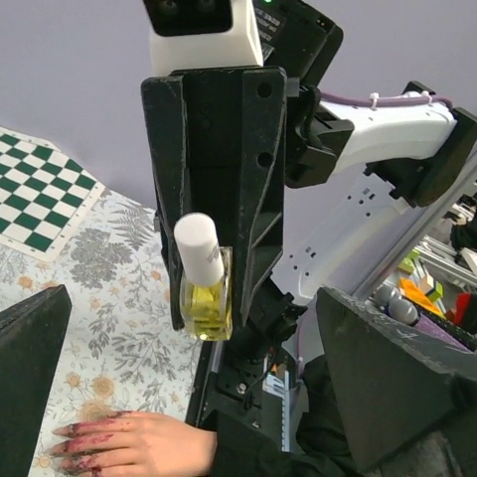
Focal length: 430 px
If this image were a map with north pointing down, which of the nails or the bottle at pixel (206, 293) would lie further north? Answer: The nails
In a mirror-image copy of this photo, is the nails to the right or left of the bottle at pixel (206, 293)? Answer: Right
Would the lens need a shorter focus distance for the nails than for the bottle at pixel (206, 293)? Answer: No
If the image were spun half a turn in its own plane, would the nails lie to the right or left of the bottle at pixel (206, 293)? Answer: Right
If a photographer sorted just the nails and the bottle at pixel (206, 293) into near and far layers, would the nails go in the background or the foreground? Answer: The background
